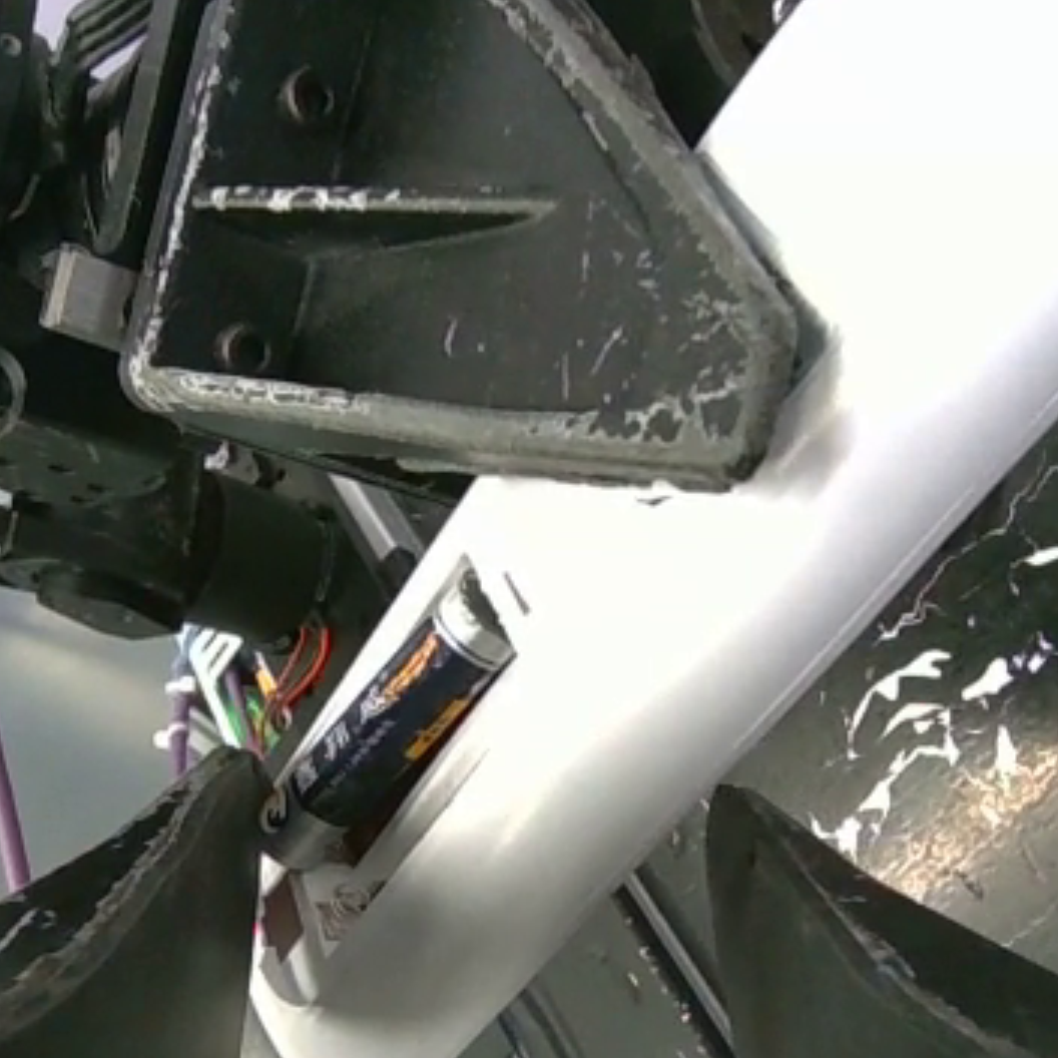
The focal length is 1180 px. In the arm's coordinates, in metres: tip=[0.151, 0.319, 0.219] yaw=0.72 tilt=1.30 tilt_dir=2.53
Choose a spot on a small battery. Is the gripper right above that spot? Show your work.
Small battery: at (455, 653)
Where the gripper would land: (502, 818)
Offset right in the image ~ 0.016 m (as if seen from straight overhead; perspective puts the point's pixel left of the landing spot)
Offset up in the image ~ 0.011 m
Image right, in the arm's axes = (cos(yaw), sin(yaw)) = (cos(0.72), sin(0.72)) = (0.752, 0.659)
Image up, in the arm's axes = (-sin(yaw), cos(yaw)) = (-0.659, 0.752)
Move = offset right * image right + offset up * image up = 0.016 * (0.752, 0.659) + 0.011 * (-0.659, 0.752) = (0.005, 0.019) m
New position = tip + move = (0.151, 0.319) + (0.005, 0.019) = (0.156, 0.338) m
Length of the move = sqrt(0.005**2 + 0.019**2) = 0.01965 m
Lined up (within 0.02 m)? 0.01965 < 0.02, so yes
